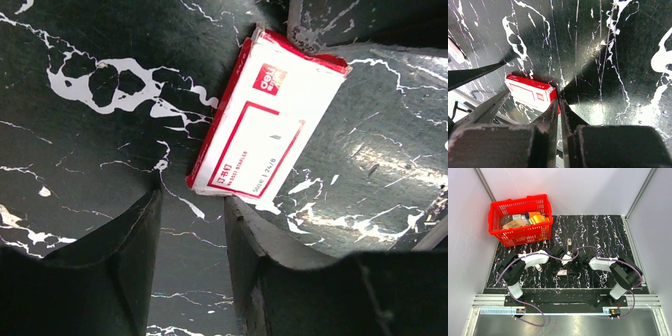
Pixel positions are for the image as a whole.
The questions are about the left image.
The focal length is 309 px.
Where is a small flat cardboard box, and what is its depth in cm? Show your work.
Position in the image: (267, 121)
Edge pixels: (218, 104), (307, 141)
Size in pixels = sqrt((307 - 218)^2 + (141 - 104)^2) = 96 px
Actual size: about 4.0 cm
Depth = focal length * actual size / size in pixels = 309 * 4.0 / 96 = 12.9 cm
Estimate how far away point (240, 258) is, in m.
0.099
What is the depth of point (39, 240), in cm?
16.2
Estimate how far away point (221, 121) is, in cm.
12.2
